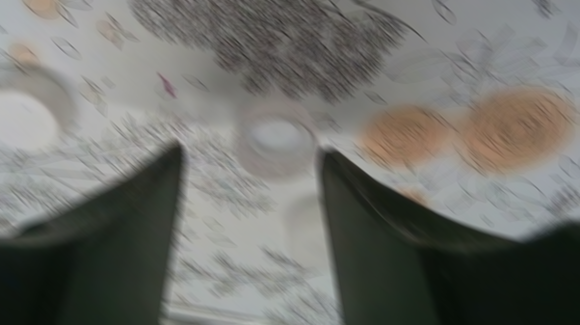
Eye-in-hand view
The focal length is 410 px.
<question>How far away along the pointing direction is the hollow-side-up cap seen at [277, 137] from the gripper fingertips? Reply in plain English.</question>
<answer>Moving straight along its axis, the tool tip reaches the level of the hollow-side-up cap seen at [277, 137] after 0.8 centimeters.</answer>
